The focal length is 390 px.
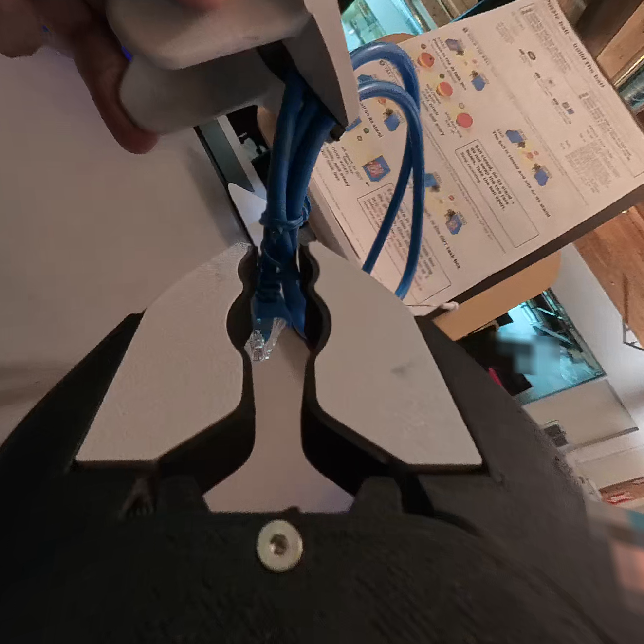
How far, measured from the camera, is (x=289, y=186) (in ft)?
0.392

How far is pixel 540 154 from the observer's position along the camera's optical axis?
466 mm

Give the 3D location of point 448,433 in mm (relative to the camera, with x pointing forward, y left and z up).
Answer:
(74, -21, -18)

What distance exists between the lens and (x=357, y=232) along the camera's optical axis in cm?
40.0

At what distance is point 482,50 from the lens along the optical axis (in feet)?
1.517

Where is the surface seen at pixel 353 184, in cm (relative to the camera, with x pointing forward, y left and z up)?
(40.7, -3.1, 15.0)

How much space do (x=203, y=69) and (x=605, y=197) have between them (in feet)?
1.720

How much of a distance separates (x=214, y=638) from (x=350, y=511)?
23mm

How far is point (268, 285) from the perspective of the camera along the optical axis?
13.0 centimetres

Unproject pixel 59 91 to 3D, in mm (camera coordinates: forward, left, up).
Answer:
(250, 195, 172)

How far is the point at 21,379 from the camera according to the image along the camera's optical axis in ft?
0.509

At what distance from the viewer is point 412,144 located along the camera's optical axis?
0.571 feet

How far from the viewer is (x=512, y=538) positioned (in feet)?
0.204

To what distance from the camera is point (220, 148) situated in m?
0.527
